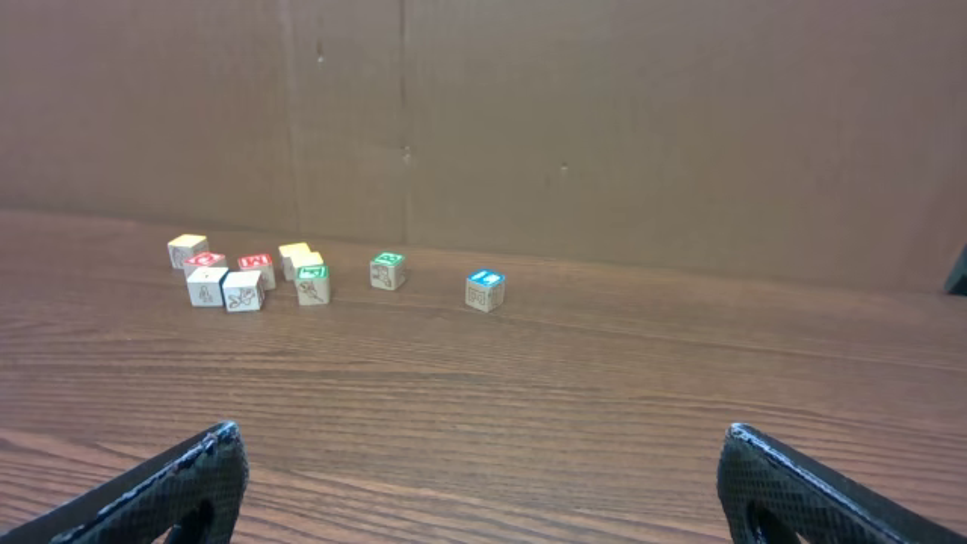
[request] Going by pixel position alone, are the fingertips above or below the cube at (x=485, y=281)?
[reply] below
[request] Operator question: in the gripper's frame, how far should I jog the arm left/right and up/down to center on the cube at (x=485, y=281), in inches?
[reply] 0.2 inches to the right, then 5.7 inches down
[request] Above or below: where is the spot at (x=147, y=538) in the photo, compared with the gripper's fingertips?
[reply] below
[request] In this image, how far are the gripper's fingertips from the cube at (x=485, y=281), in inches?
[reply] approx 15.7 inches
